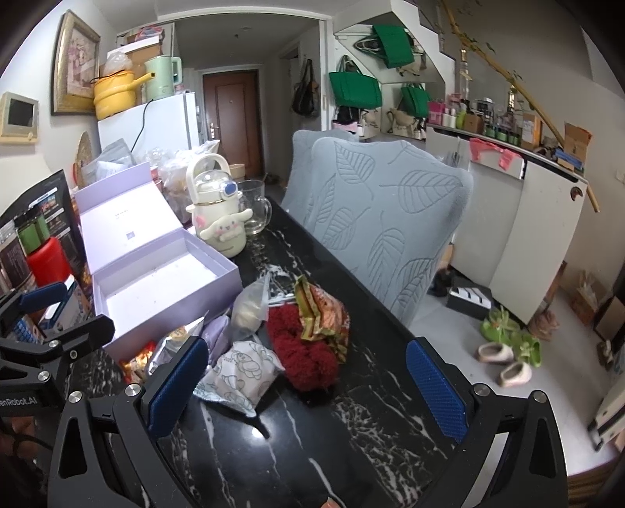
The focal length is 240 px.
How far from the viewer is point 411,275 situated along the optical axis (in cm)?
39.4

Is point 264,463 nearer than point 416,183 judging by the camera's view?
Yes

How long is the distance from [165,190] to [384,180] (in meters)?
0.537

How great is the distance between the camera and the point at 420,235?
378 millimetres

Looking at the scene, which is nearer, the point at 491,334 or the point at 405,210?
the point at 405,210

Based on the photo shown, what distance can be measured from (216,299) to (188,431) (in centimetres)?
18.2

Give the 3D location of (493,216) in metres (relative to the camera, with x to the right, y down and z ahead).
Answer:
(1.100, -0.296, 1.089)

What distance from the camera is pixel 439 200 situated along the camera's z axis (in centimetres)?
33.5

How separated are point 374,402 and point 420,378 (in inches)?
6.36

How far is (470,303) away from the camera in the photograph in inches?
46.41

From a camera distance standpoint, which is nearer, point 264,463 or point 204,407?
point 264,463

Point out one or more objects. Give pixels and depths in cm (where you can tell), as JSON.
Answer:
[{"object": "cream kettle", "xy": [216, 211], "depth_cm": 38.3}, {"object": "glass mug", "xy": [256, 210]}]

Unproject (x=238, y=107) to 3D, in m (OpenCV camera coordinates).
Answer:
(-1.127, -2.579, 3.168)

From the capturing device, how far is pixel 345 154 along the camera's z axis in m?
0.547

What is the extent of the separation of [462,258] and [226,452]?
1692 millimetres

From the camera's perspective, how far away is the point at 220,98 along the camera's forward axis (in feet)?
9.742

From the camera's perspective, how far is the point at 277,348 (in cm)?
22.8

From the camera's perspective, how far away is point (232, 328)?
26.1 centimetres
